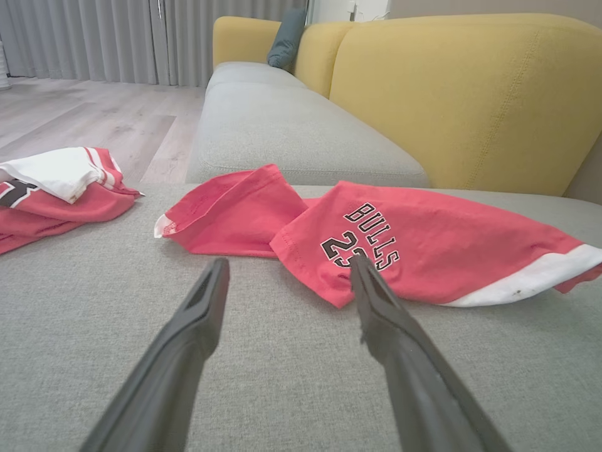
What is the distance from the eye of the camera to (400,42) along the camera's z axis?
3.245ft

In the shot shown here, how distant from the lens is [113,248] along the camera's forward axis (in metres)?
0.286

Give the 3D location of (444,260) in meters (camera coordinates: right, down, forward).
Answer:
(0.123, 0.030, 0.266)

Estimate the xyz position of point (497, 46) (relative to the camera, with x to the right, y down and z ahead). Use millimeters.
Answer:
(399, -364, 636)

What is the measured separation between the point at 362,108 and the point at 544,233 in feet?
3.402

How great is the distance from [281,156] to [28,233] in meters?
0.468

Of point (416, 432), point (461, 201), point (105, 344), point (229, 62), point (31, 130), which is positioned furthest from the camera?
point (229, 62)

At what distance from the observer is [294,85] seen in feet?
5.341

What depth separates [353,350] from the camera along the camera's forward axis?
220 mm

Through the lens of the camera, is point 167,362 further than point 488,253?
No

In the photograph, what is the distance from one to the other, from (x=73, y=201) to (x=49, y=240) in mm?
45

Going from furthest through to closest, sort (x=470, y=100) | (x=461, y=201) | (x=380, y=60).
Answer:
(x=380, y=60), (x=470, y=100), (x=461, y=201)

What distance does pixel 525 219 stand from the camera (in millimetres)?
279

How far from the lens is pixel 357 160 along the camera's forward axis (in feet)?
2.296

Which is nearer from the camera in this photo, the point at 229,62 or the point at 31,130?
the point at 31,130

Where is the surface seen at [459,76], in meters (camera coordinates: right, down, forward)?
(0.363, -0.342, 0.719)

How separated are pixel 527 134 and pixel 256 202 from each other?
638 mm

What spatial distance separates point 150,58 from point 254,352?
379.9 cm

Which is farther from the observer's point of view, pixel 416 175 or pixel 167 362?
pixel 416 175

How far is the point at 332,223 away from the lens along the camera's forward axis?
0.910 ft

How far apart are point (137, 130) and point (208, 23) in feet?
6.564

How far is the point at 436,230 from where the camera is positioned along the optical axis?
0.895ft

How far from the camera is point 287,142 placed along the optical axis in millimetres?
709
